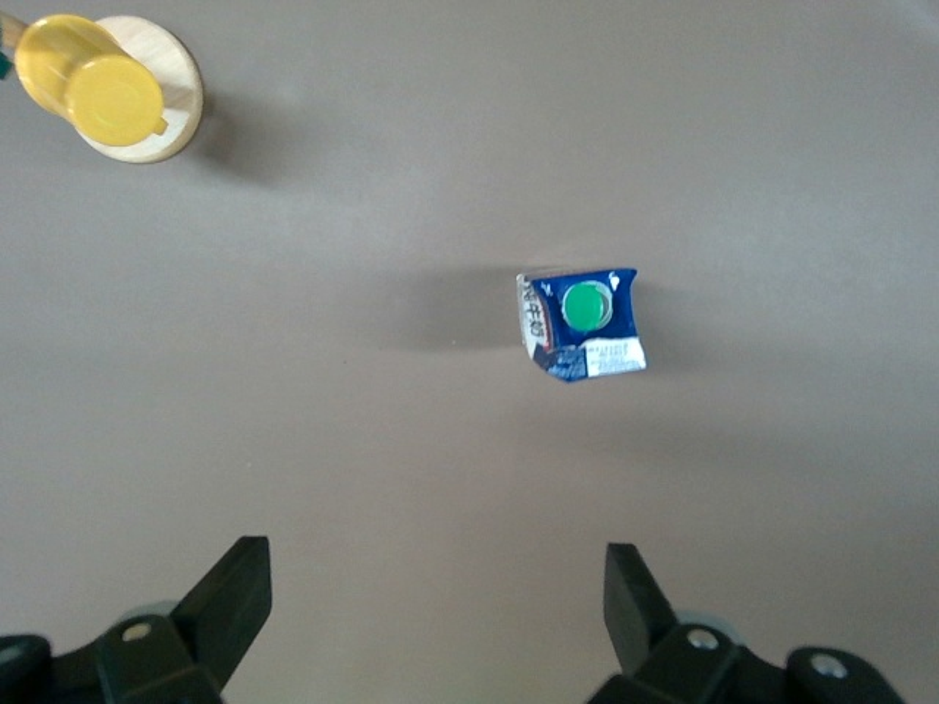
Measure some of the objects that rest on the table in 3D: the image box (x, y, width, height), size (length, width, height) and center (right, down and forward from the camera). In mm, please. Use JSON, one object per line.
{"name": "blue snack packet", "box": [516, 268, 131, 115], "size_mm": [74, 72, 202], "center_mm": [78, -34, 472]}

